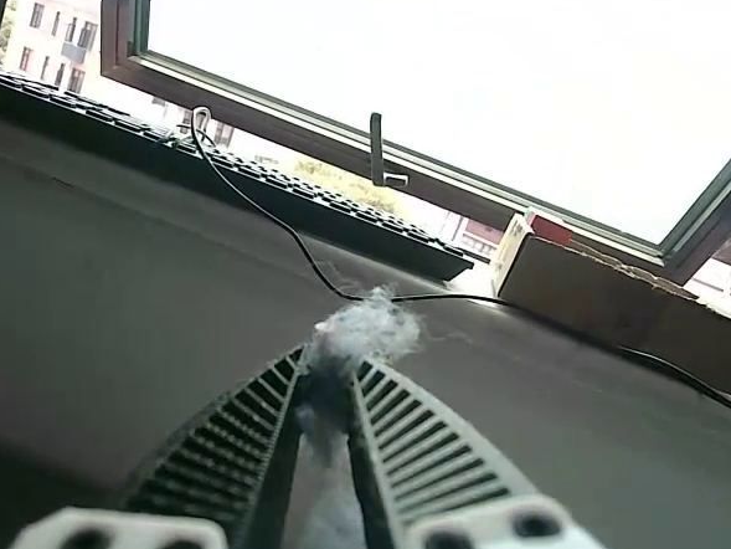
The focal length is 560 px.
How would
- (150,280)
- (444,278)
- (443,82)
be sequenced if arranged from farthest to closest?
(443,82)
(150,280)
(444,278)

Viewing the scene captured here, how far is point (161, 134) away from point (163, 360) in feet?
0.606

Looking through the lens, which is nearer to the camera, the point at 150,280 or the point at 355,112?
the point at 150,280

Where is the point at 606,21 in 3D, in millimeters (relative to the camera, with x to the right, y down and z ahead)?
(263, -276, 618)

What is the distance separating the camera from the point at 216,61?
72.5cm

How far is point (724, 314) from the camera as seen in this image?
37.4 centimetres

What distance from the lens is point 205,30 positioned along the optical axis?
2.311 ft

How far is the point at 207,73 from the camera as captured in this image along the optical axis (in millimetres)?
733

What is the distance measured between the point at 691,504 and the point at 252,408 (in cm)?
45.8

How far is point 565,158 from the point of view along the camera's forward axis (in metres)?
0.718

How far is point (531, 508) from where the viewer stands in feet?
0.254

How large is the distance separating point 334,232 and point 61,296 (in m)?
0.236

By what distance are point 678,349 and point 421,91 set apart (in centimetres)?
44.6

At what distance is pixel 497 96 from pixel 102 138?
0.484 m

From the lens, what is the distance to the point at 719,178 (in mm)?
679

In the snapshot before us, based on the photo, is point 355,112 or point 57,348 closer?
point 57,348

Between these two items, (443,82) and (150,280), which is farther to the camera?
(443,82)

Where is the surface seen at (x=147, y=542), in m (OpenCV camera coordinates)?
(-0.028, 0.034, 0.071)

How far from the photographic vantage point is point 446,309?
38.4 centimetres

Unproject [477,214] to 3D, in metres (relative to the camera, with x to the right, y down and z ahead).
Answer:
(0.148, -0.080, 0.744)

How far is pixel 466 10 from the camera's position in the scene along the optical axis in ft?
2.098

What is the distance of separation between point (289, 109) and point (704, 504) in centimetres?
61.1

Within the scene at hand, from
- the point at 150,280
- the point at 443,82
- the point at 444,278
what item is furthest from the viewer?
the point at 443,82
